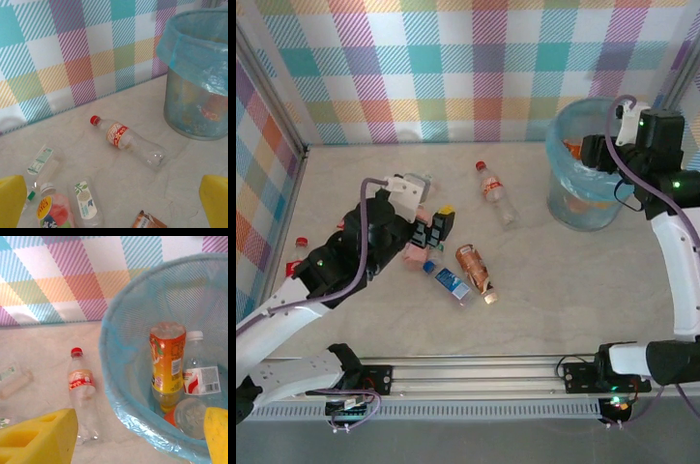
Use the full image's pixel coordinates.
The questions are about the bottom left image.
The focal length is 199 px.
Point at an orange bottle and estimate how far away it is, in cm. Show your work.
Location: (167, 358)
Edges: (152, 367), (182, 367)
Size in the image = 182 - 152 = 30 px
Real size ~ 5.1 cm
Depth = focal length * real size / size in the image = 199 * 5.1 / 30 = 33.8 cm
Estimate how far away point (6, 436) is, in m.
0.07
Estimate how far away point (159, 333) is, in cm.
30.3
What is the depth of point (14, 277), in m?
0.53
